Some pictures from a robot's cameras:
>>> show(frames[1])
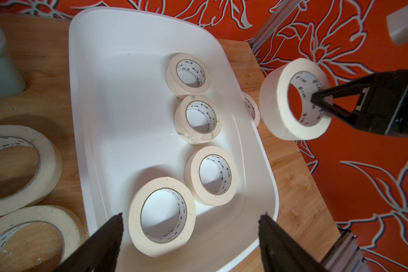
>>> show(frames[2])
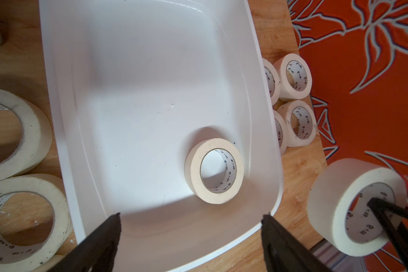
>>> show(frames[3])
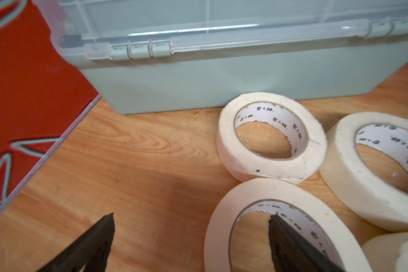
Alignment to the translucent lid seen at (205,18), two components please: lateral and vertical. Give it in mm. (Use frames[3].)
right by 15 millimetres and up by 112 millimetres

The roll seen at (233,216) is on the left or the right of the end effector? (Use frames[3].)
right

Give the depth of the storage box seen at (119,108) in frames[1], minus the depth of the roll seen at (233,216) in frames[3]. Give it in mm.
199 millimetres

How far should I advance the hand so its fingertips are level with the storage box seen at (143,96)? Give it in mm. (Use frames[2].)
237 millimetres

